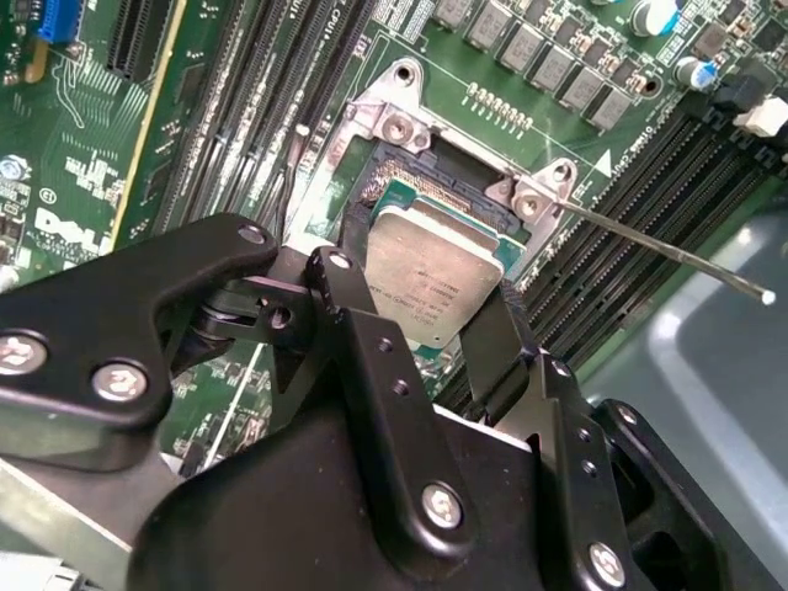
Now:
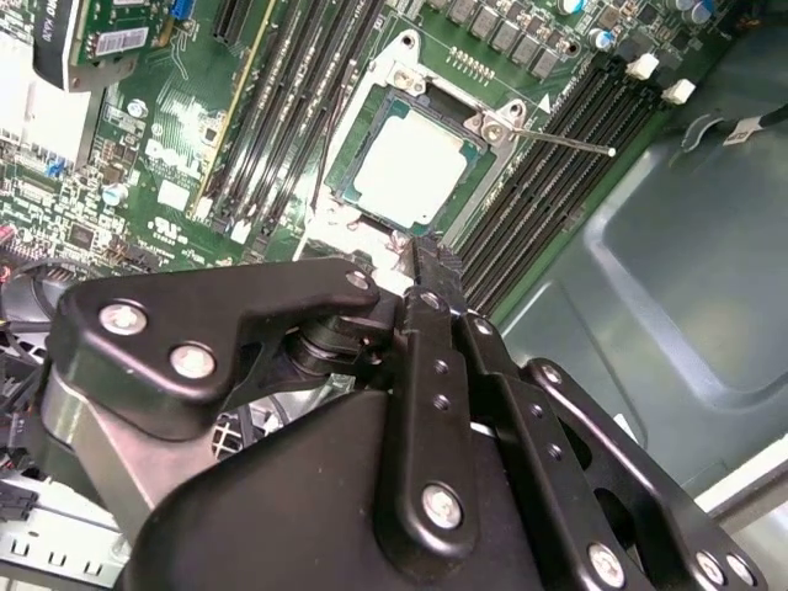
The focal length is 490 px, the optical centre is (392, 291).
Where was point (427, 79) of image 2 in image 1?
[434, 130]
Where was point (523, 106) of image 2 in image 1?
[573, 167]
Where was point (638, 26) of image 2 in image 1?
[753, 53]
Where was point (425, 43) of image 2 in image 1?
[430, 77]
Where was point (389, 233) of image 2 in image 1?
hidden
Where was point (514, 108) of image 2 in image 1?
[559, 171]
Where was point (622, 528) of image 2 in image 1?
on the gripper
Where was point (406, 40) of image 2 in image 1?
[403, 72]
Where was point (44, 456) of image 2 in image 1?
on the gripper
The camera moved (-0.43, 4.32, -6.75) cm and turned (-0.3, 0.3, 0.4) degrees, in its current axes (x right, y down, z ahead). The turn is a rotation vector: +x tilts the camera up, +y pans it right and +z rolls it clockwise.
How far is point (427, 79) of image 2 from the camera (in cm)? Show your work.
Same point in image 1: (434, 130)
Lens distortion: small
With the camera's turn undone = (434, 130) rotated by (0.3, -0.3, -0.4) degrees = (430, 127)
Shift in y = 127 − 79 = 48 px
Pixels from centre = 127 − 291 = -164 px
Depth = (focal length × move down − pixels from centre × move ahead) ÷ shift = (490 × 4.32 − (-164) × (-6.75)) ÷ 48 = (2116.8 − 1107) ÷ 48 = 1009.8 ÷ 48 = 21.0 cm
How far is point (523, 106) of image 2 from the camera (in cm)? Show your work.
Same point in image 1: (573, 167)
Lens distortion: small
With the camera's turn undone = (573, 167) rotated by (0.3, -0.3, -0.4) degrees = (569, 163)
Shift in y = 163 − 106 = 57 px
Pixels from centre = 163 − 291 = -128 px
Depth = (focal length × move down − pixels from centre × move ahead) ÷ shift = (490 × 4.32 − (-128) × (-6.75)) ÷ 57 = (2116.8 − 864) ÷ 57 = 1252.8 ÷ 57 = 22.0 cm
